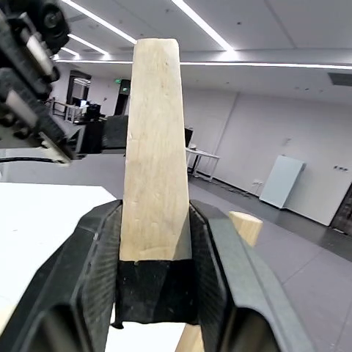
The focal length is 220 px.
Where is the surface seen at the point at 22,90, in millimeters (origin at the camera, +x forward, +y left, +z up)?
(117, 83, 46)

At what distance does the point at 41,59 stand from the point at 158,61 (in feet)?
0.224

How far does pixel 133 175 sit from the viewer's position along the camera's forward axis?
96 millimetres

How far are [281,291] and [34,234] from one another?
521 mm

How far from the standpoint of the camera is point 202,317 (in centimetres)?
6.9

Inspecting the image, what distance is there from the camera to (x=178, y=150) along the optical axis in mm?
103

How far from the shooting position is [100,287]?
2.35 inches

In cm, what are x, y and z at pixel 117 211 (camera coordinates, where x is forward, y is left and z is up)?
(8.2, 2.2, -1.4)

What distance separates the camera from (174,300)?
7.7 centimetres

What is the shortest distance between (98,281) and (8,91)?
10.7 centimetres

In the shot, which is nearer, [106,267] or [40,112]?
[106,267]

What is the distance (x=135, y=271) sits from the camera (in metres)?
0.079

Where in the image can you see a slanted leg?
(153,146)

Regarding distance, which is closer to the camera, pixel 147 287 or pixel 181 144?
pixel 147 287

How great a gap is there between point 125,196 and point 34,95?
3.64 inches

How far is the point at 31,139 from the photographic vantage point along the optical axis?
0.415 feet

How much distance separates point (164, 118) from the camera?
4.34 inches

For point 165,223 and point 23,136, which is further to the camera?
point 23,136
